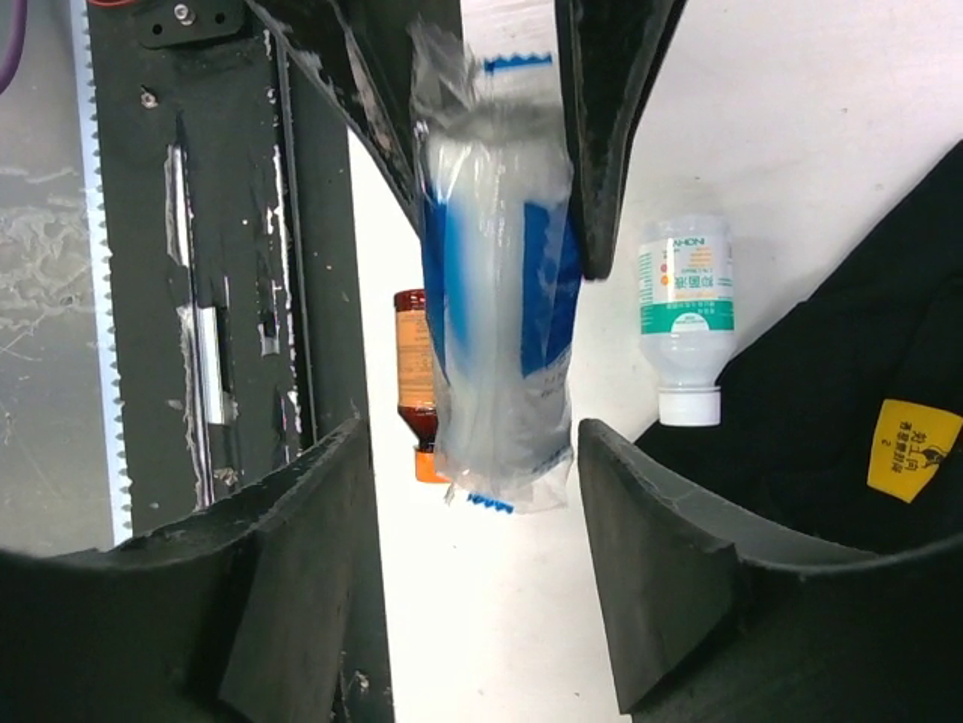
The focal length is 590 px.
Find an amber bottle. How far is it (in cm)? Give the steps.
Pixel: (416, 360)
Edge pixels: (406, 291), (425, 480)
Size in the image = √((425 − 406)² + (480 − 291)²) = 190 px
Real size ≈ 9.6 cm
Depth = focal length × real size ÷ size in the image = 590 × 9.6 ÷ 190 = 29.8 cm
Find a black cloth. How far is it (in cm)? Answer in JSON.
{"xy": [877, 335], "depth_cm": 28.2}
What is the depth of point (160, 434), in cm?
35.2
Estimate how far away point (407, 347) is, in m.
0.295
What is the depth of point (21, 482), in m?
0.365
